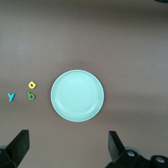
**Question:** State the distance between the gripper fingertips and the green plate at (77, 96). Use metres.
**Answer:** The gap is 0.364 m.

